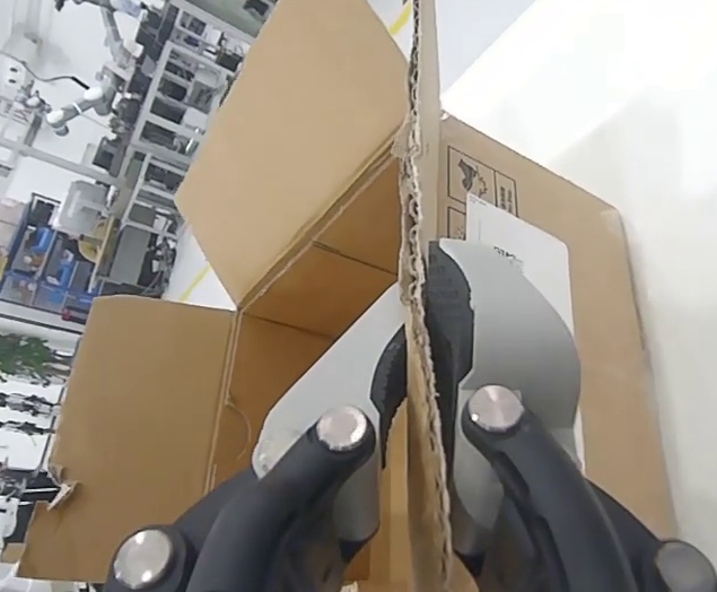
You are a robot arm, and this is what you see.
Prompt: Range to the spot at x=233, y=493 in meters? Digits only.
Response: 0.082

Prompt: What depth does the camera see the spot at x=32, y=175 at in meters? Digits only.
Response: 5.043

Prompt: i need the depth for the spot at x=164, y=411
Use meters. Digits only.
Response: 0.406

Prompt: Is the spot at x=429, y=289 nearer to the point the photo was taken from than the spot at x=532, y=424?
Response: no

Prompt: Between the spot at x=164, y=411 and the spot at x=233, y=493, what's the distance in meters? Digits only.
Response: 0.351

